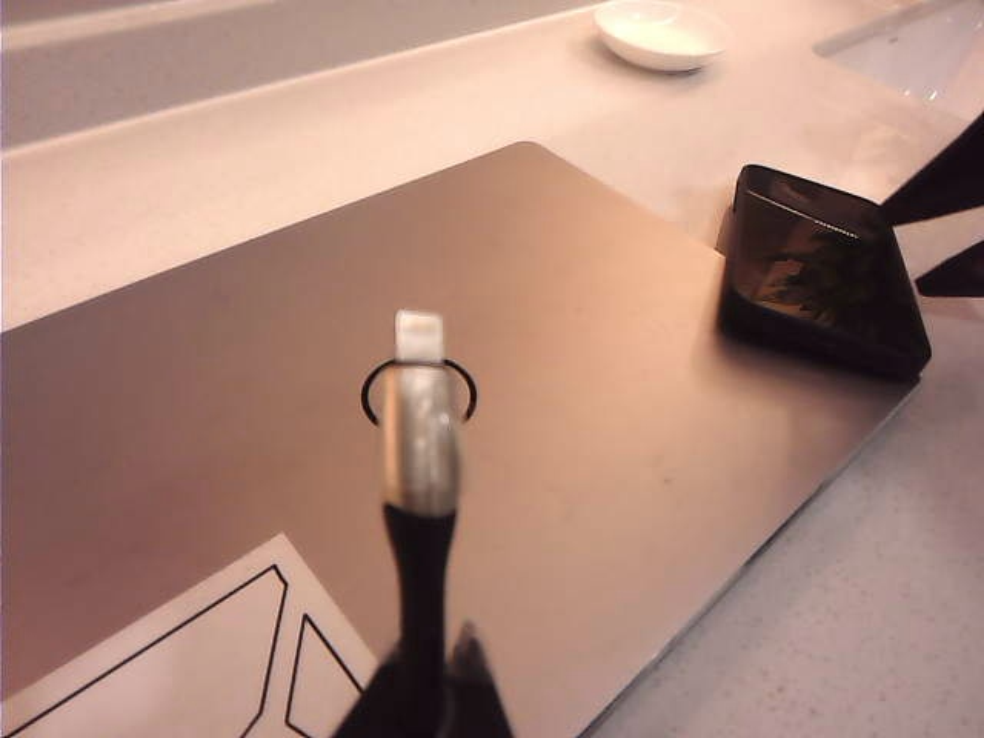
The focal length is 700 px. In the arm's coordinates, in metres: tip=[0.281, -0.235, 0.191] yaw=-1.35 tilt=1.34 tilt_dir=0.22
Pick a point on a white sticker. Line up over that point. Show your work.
White sticker: pixel (186, 663)
Where the gripper would land: below the image
Error right in the image ~ -0.067 m
Error up in the image ~ 0.036 m
Image right, in the arm's axes = (cos(yaw), sin(yaw)) = (cos(-1.35), sin(-1.35)) = (0.219, -0.976)
Image up, in the arm's axes = (-sin(yaw), cos(yaw)) = (0.976, 0.219)
Move = error right * image right + error up * image up = -0.067 * (0.219, -0.976) + 0.036 * (0.976, 0.219) = (0.020, 0.073) m
Goal = tip + move = (0.281, -0.235) + (0.020, 0.073) = (0.301, -0.162) m
Distance to move = sqrt(0.020**2 + 0.073**2) = 0.076 m
Lined up already (within 0.02 m)? 0.076 >= 0.02, so no
